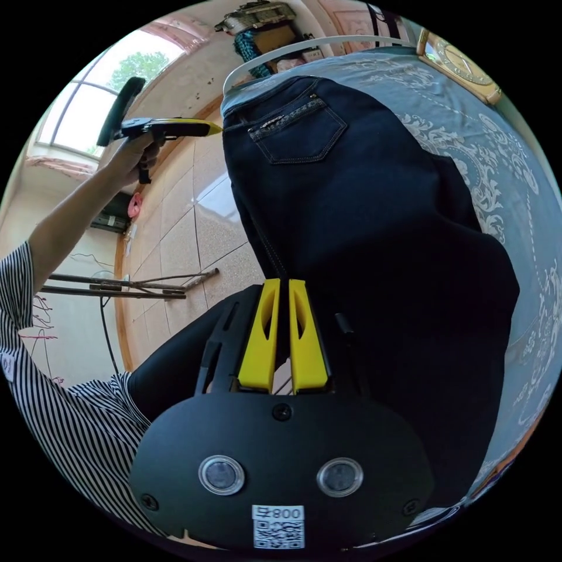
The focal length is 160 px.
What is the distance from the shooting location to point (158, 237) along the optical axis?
2.01 metres

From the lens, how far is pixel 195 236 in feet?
5.24

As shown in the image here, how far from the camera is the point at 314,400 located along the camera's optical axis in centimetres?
4.8

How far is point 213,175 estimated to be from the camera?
62.15 inches

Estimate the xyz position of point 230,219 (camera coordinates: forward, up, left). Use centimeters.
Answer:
(138.9, 60.5, 49.3)

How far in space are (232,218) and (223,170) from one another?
2.374 ft

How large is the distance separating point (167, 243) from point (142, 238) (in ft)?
4.02

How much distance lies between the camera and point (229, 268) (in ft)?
4.42

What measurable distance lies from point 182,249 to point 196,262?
36.6 centimetres

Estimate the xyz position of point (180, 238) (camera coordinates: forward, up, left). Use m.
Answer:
(1.729, 0.580, 1.284)

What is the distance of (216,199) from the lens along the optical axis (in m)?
1.51

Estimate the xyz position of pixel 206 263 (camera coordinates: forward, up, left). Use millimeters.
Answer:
(1480, 221, 760)

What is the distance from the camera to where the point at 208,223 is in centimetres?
152.4

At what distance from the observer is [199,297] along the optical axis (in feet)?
4.87

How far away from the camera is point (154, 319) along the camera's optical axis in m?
1.92

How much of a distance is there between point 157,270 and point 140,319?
43.53 inches

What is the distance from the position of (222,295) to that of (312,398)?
1.43m
